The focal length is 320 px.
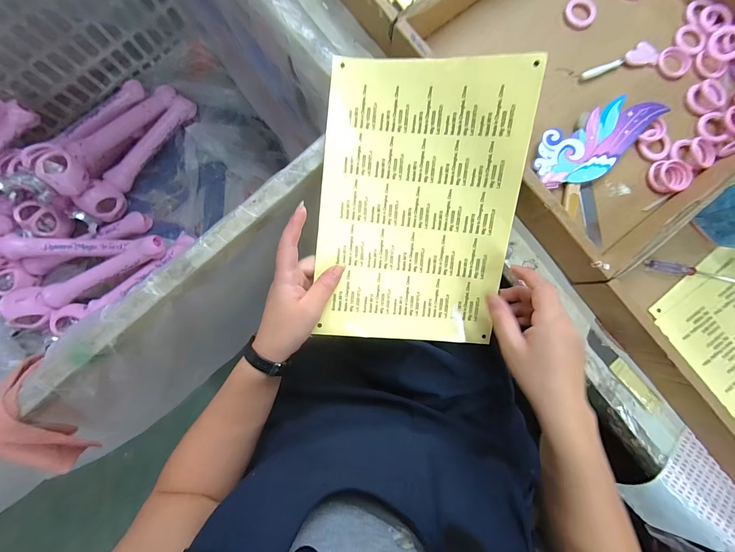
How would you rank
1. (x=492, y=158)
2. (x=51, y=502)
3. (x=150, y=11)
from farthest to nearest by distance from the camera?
1. (x=51, y=502)
2. (x=150, y=11)
3. (x=492, y=158)

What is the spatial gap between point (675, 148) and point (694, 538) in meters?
0.452

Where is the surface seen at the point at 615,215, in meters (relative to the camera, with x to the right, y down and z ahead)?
(0.294, -0.071, 0.376)

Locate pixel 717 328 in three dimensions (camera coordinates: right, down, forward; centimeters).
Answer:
(39.8, 5.9, 36.2)

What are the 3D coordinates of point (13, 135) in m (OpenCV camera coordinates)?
(-0.702, -0.279, 0.632)

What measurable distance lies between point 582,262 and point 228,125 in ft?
2.577

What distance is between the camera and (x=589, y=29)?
391 mm

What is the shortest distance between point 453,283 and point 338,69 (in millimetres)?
265

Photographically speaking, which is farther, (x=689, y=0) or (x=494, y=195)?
(x=689, y=0)

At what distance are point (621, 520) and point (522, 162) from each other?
13.70 inches

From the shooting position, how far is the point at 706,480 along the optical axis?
360 millimetres

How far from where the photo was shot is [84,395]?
1.176 ft

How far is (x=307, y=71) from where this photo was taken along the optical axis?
0.373 metres

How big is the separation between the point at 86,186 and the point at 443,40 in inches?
28.67

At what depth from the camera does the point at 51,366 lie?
0.334 meters

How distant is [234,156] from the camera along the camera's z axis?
0.757 meters

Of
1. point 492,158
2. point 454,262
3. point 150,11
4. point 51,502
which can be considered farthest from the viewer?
point 51,502

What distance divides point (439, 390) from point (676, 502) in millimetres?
287

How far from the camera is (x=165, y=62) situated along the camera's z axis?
75.8 cm

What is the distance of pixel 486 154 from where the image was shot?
0.330 m

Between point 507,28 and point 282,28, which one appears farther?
point 507,28

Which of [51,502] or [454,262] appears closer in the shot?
[454,262]

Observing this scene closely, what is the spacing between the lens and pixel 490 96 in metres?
0.313
